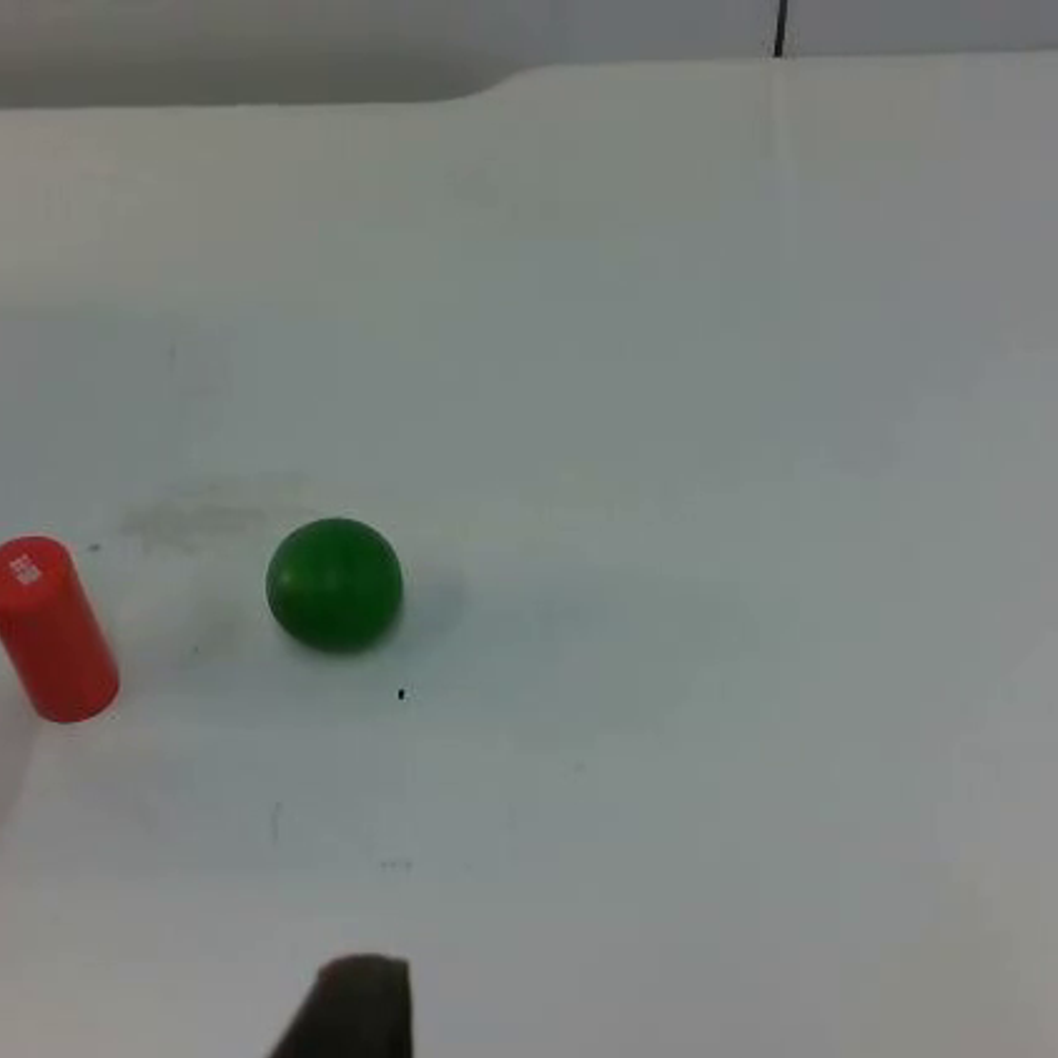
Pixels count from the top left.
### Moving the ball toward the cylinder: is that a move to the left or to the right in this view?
left

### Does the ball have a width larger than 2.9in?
no

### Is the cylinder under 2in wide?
yes

